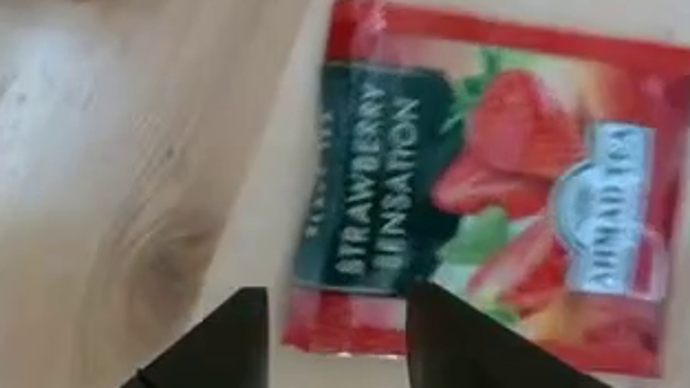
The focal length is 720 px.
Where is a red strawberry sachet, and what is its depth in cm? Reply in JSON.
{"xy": [505, 126], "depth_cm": 13.6}
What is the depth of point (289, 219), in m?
0.136
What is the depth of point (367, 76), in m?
0.135
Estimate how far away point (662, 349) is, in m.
0.141
